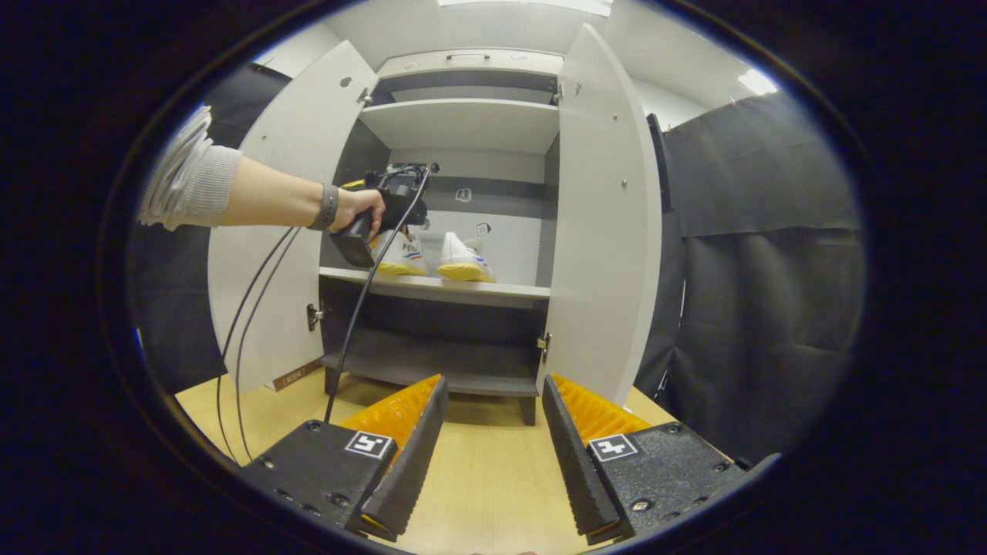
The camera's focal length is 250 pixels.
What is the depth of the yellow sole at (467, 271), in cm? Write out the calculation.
True size ≈ 8.0 cm
Opposite edges: (437, 270), (485, 273)
Size in pixels = √((485 − 437)² + (273 − 270)²) = 48 px
Depth = focal length × true size / size in pixels = 250 × 8.0 / 48 = 41.7 cm
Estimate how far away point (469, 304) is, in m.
0.667
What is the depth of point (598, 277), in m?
0.251
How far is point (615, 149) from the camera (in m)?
0.204
